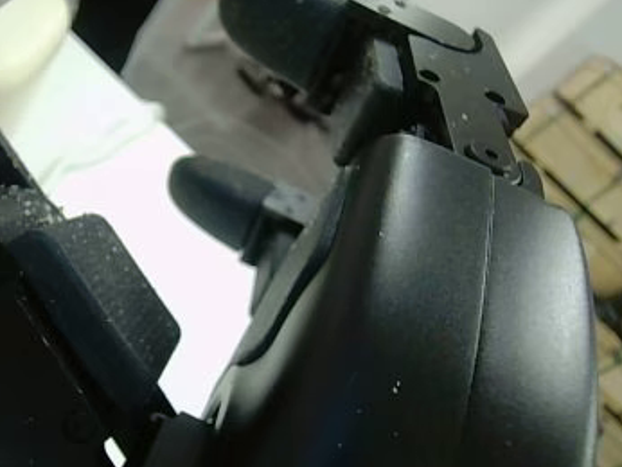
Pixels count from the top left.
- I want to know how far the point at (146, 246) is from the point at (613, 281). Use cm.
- ~317.2 centimetres
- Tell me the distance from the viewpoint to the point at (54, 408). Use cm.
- Looks like 6.1 centimetres.
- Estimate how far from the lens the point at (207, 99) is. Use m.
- 2.745 metres or so.
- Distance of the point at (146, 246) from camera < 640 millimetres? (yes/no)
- yes
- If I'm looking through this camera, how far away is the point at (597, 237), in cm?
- Estimated at 309.8 centimetres.
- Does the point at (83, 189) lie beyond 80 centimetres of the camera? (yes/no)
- no
